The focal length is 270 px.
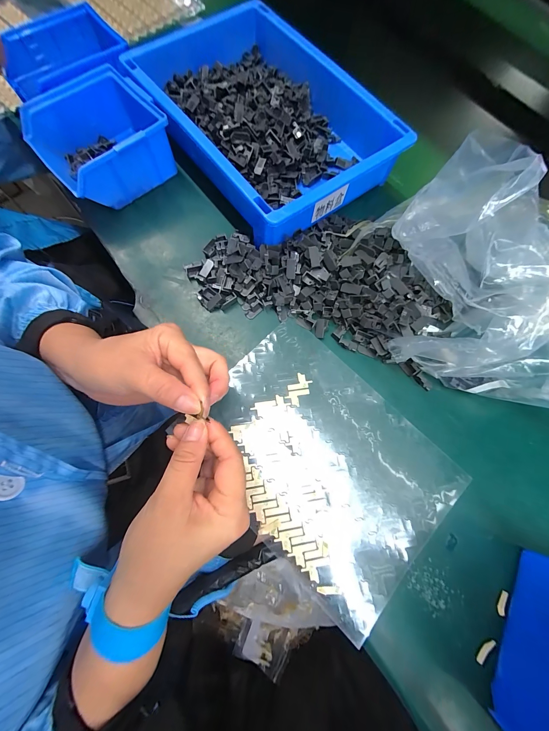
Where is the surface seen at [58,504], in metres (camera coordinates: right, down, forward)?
(-0.165, 0.106, 0.207)

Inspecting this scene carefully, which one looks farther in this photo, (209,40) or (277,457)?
(209,40)

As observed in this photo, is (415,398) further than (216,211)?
No

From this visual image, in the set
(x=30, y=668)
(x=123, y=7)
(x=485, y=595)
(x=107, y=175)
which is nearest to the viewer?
(x=30, y=668)

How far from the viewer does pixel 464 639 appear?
233mm

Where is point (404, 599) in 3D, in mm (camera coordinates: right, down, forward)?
(115, 208, 240)

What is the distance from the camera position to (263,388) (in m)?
0.289

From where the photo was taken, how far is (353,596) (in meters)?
0.235

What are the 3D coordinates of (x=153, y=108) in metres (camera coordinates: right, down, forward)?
(-0.134, -0.284, 0.299)

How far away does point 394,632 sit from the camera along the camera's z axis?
0.756 ft

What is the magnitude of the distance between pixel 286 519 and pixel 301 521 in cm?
1.5

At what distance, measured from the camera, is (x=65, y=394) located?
8.87 inches

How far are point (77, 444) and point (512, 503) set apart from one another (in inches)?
15.96

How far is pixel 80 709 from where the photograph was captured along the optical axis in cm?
15.0

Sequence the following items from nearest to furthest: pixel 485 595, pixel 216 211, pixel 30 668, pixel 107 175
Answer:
pixel 30 668 → pixel 485 595 → pixel 107 175 → pixel 216 211

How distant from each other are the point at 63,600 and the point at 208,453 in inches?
5.17

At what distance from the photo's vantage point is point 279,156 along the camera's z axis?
32.4 cm

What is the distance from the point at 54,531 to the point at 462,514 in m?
0.348

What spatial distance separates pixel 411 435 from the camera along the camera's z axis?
278 mm

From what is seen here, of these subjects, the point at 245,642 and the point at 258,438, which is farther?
the point at 245,642

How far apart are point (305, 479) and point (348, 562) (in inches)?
3.11

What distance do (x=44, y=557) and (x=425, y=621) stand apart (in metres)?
0.309

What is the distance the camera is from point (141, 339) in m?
0.203
